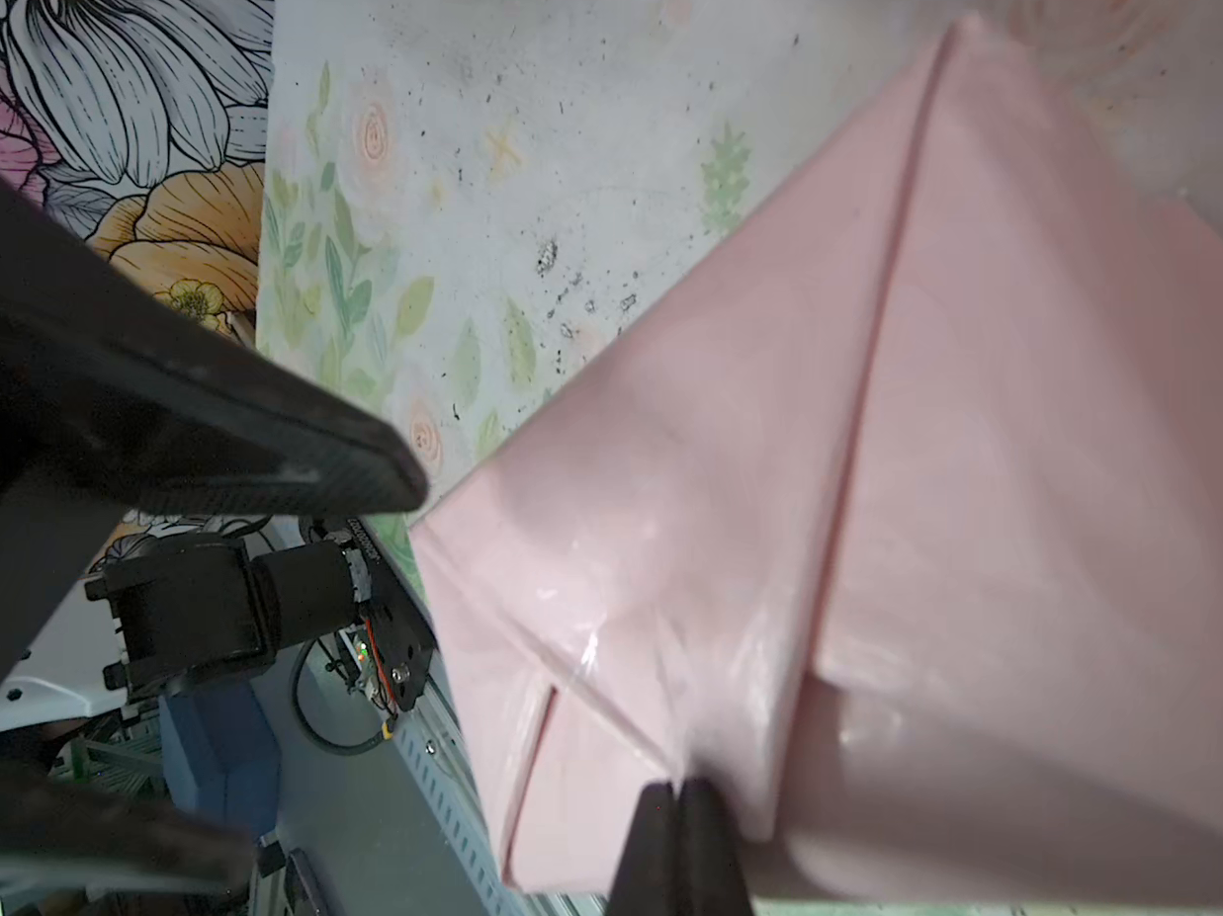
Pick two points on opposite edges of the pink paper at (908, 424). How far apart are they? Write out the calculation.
Real span ≈ 8.3 cm
Edge pixels: (902, 900), (914, 64)
Span in pixels = √((914 - 902)² + (900 - 64)²) = 836 px
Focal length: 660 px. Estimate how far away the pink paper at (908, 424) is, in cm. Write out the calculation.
Depth = focal length × real span / span in pixels = 660 × 8.3 / 836 = 6.6 cm
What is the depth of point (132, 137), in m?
0.522
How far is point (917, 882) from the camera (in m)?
0.073
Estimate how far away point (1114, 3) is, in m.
0.158
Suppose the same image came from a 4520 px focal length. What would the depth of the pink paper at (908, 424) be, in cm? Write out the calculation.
Depth = focal length × real span / span in pixels = 4520 × 8.3 / 836 = 44.9 cm
